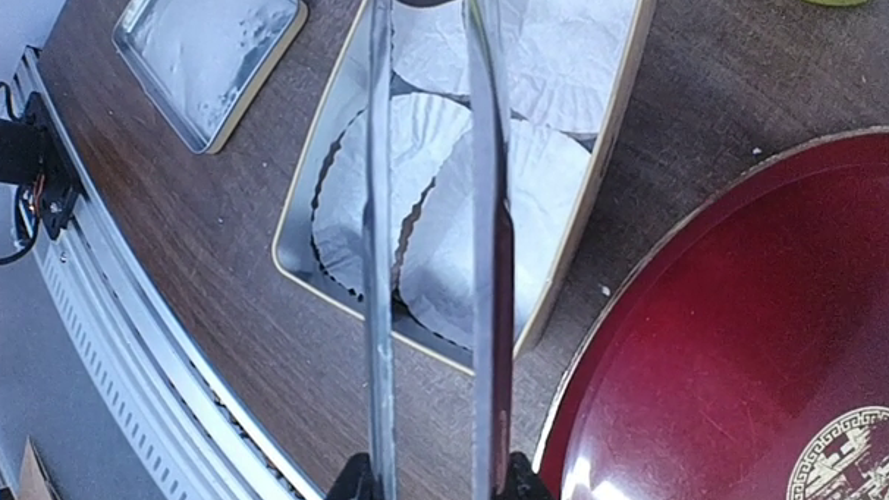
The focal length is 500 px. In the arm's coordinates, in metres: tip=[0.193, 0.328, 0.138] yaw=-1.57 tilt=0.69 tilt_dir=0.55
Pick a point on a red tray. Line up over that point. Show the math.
Red tray: pixel (722, 415)
Spot straight below the gripper: (553, 371)
Gap right in the picture ≈ 0.076 m
Gap up in the picture ≈ -0.022 m
Picture right, in the arm's axes = (cos(yaw), sin(yaw)) = (cos(-1.57), sin(-1.57)) = (0.001, -1.000)
Picture up, in the arm's axes = (-sin(yaw), cos(yaw)) = (1.000, 0.001)
Move = gap right · picture right + gap up · picture up = 0.076 · (0.001, -1.000) + (-0.022) · (1.000, 0.001) = (-0.022, -0.076) m
Goal = tip + move = (0.193, 0.328) + (-0.022, -0.076) = (0.171, 0.252) m
Length of the move = √((-0.022)² + (-0.076)²) = 0.079 m
Already lined up (within 0.02 m)? 0.079 ≥ 0.02, so no
